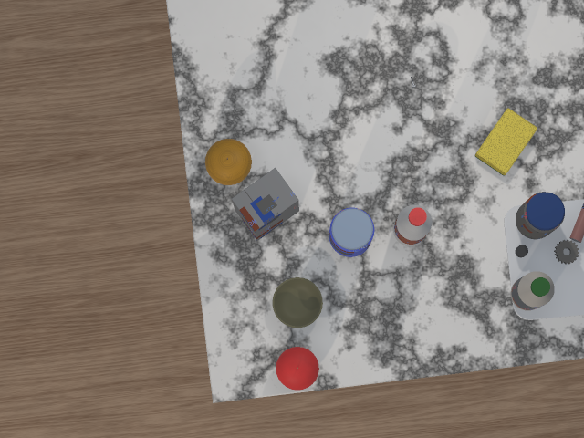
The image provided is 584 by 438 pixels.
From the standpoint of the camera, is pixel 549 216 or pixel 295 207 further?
pixel 295 207

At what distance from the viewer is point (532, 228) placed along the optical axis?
10.032 ft

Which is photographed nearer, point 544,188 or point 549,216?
point 549,216

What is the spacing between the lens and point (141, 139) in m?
4.028

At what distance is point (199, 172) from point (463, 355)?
577 mm

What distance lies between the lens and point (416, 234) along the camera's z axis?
3208mm

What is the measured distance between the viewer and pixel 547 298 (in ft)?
9.959

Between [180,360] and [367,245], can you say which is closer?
[367,245]

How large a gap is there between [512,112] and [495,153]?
0.080m

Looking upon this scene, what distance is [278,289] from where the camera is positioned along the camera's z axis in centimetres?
333.0

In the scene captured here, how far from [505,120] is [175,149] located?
930 millimetres

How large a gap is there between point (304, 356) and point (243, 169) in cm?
34.8

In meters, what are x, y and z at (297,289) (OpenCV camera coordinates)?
(0.009, 0.127, 3.349)

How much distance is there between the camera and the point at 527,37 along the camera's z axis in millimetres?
3399

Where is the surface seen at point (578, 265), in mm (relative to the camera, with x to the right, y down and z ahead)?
(486, 80, 3177)

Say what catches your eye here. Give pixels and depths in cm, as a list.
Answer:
- gear [566,257]: 316.7 cm

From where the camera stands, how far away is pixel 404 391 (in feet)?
13.023

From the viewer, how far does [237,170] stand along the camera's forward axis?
330.6 centimetres
